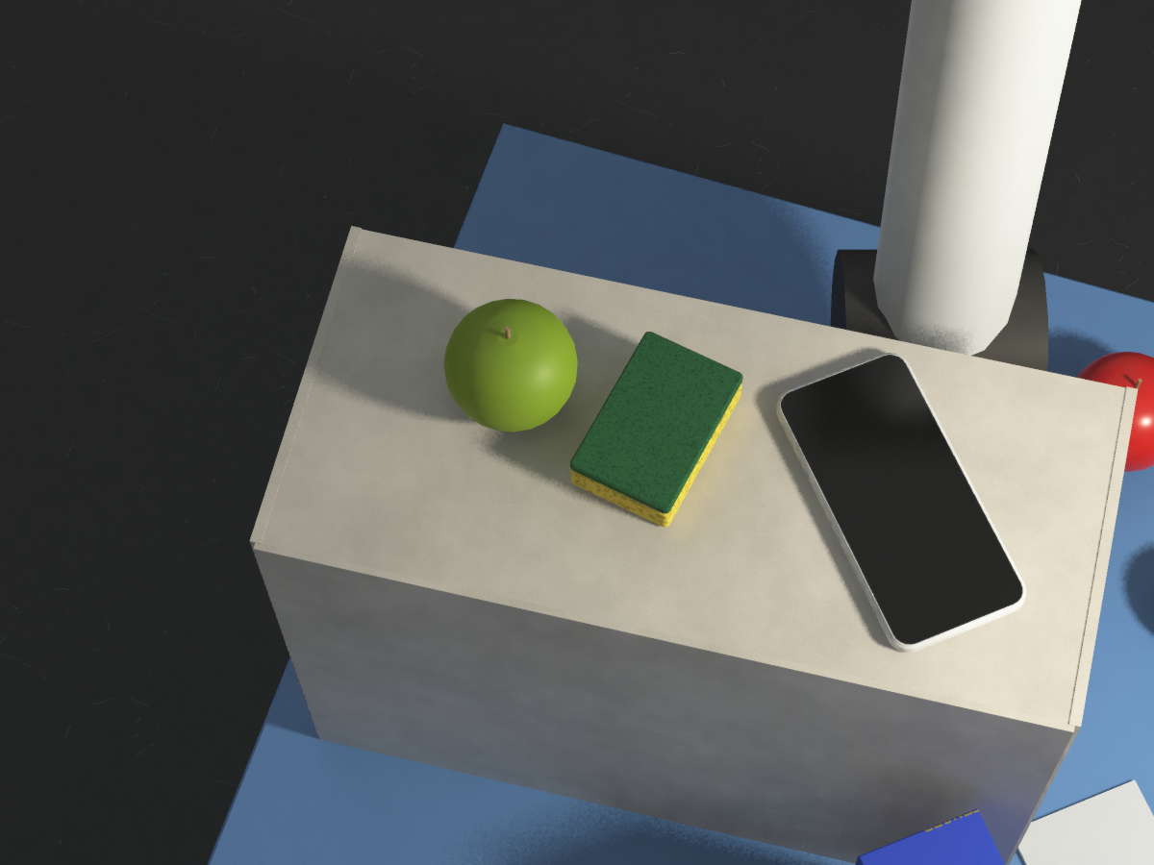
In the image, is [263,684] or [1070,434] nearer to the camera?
[1070,434]

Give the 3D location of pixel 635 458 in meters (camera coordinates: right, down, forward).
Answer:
(0.030, 0.014, 1.290)

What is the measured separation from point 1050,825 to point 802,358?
1.281 ft

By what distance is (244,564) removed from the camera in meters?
2.416

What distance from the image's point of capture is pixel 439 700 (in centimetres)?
145.2

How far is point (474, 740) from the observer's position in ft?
4.944

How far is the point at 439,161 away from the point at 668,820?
1181mm

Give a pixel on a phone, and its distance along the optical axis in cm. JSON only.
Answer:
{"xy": [900, 503], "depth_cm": 129.4}

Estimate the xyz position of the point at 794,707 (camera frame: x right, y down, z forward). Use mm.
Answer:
(114, 144, 1317)

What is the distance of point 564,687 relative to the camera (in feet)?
4.522

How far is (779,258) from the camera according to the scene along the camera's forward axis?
1.724 m

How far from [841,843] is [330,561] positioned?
402 mm

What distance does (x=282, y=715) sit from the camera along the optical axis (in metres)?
1.592

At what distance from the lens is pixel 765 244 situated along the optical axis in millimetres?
1729

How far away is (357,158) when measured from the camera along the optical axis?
2604 mm

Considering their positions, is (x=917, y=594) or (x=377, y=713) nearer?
(x=917, y=594)

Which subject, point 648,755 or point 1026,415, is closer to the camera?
point 1026,415

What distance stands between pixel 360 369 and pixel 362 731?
0.300 metres
